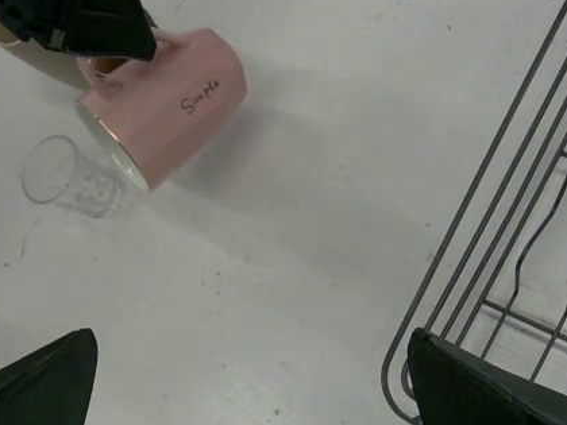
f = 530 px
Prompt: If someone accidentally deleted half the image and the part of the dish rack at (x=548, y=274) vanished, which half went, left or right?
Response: right

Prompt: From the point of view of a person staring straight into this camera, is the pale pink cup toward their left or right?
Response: right

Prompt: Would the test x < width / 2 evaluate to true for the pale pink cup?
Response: yes

